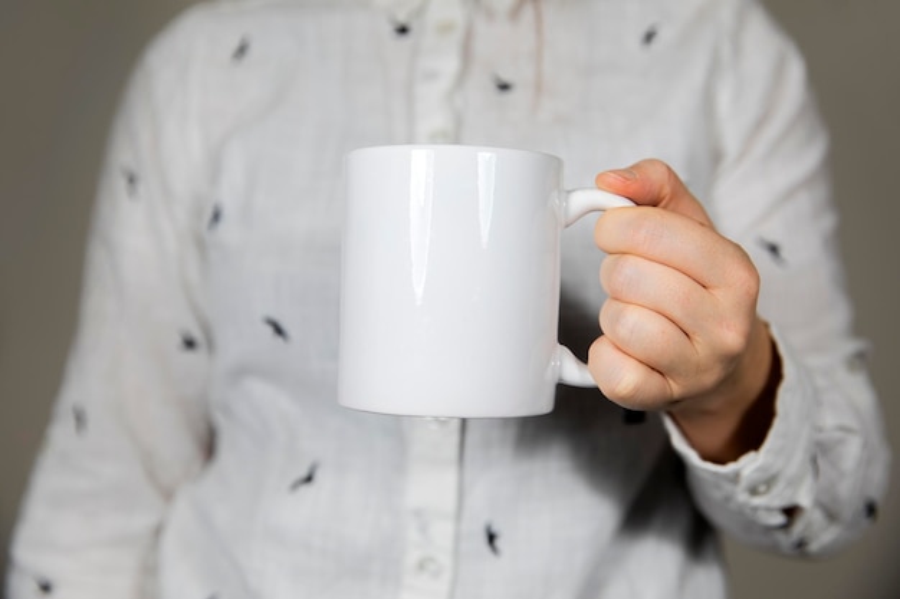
The mug handle at (x=570, y=217): how wide?
Answer:
27 mm
The white coffee mug at (x=456, y=280): how wide?
a) 23 mm
b) 79 mm
c) 144 mm
d) 43 mm
Answer:
b
What's the physical length of the mug rim at (x=450, y=147)?
a) 78 mm
b) 126 mm
Answer:
a
